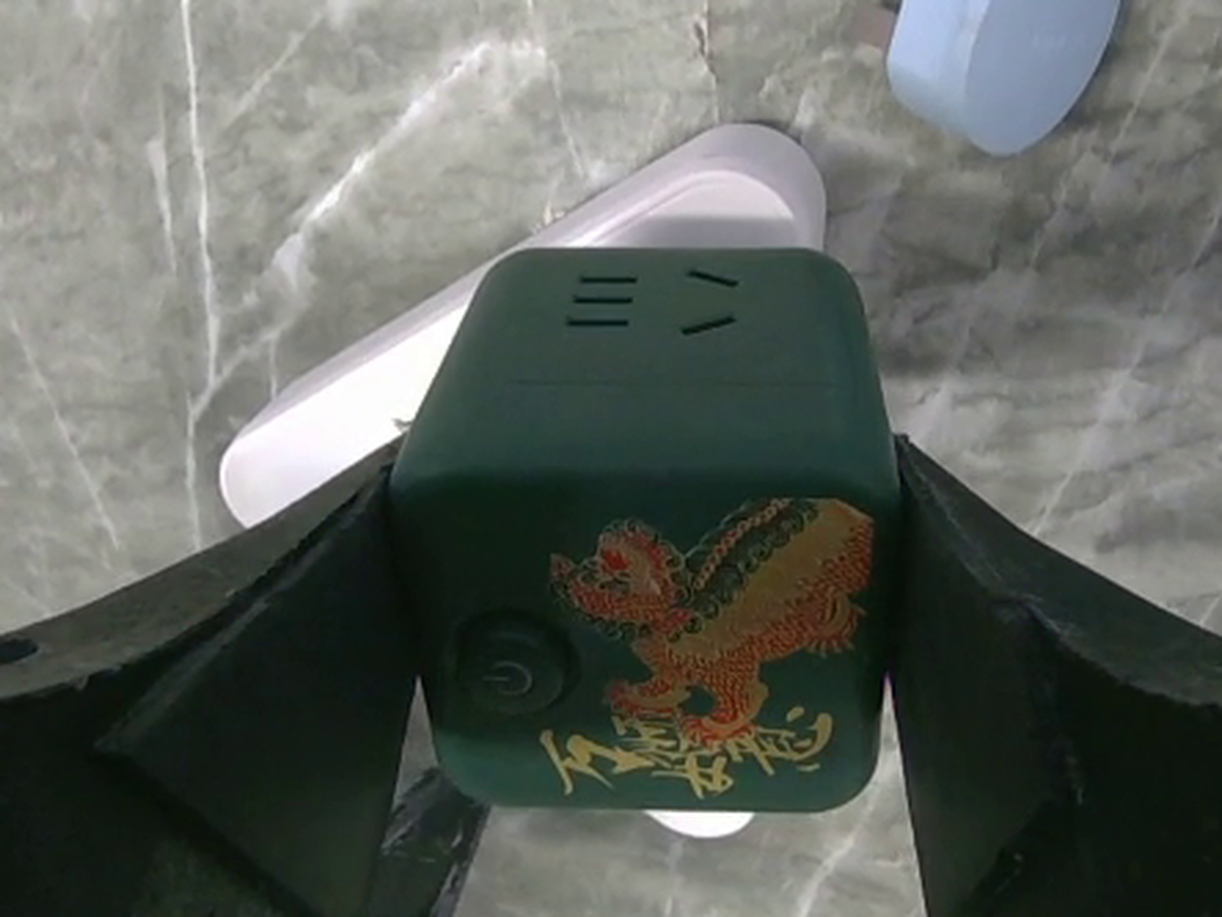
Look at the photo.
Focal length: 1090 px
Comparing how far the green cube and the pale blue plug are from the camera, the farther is the pale blue plug.
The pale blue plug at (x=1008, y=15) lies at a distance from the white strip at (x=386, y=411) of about 13.0 centimeters.
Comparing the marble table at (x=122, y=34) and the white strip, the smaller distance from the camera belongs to the white strip.
